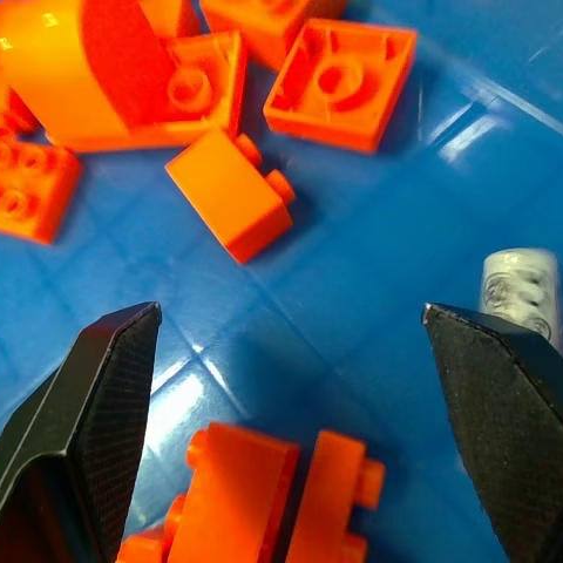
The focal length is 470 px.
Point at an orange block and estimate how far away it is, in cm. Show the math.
Position in the image: (344, 73)
Opposite edges: (324, 142), (353, 23)
Apparent span = sqrt((353 - 324)**2 + (142 - 23)**2) = 122 px
Physical span ~ 3.2 cm
Depth = focal length * physical span / apparent span = 470 * 3.2 / 122 = 12.3 cm
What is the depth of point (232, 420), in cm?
11.7
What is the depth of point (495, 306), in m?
0.100
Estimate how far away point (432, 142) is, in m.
0.124
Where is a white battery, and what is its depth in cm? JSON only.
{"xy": [522, 278], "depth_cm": 9.9}
